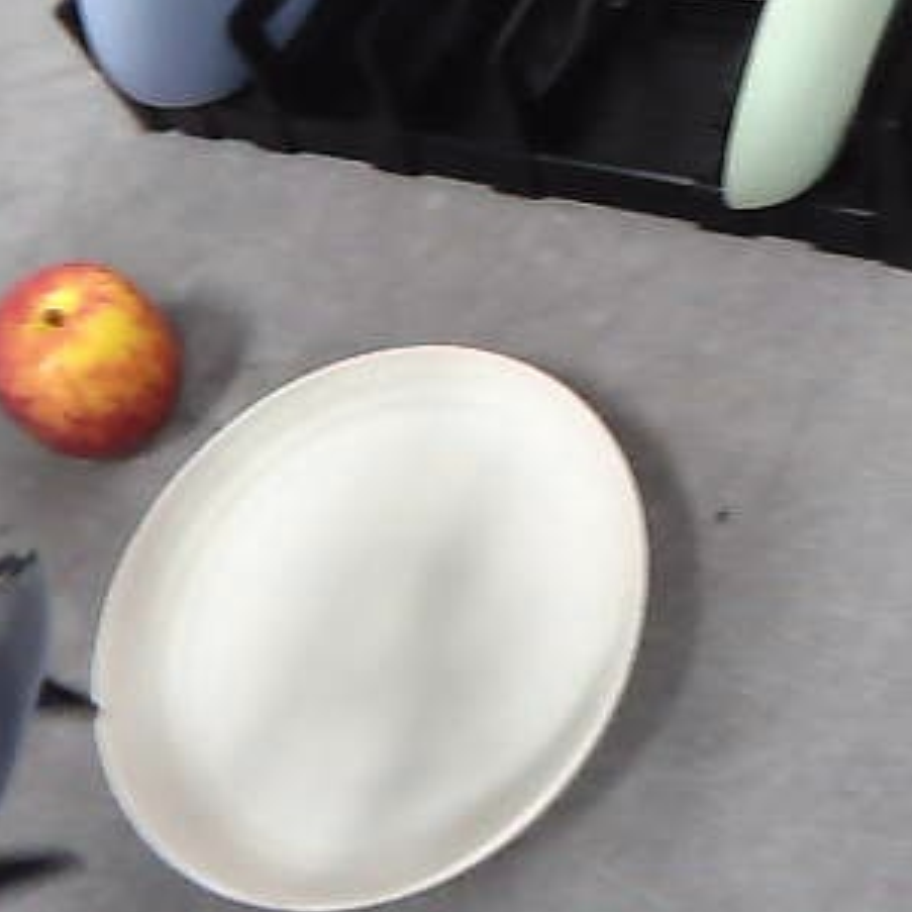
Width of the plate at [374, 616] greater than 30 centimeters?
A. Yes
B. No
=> B
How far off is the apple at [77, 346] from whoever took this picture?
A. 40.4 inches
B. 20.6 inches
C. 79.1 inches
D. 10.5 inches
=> B
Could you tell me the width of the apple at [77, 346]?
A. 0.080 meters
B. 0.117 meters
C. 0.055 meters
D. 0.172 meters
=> A
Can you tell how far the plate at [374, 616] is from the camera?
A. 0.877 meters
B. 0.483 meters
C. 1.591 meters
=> B
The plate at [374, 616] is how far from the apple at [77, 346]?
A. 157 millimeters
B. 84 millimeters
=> A
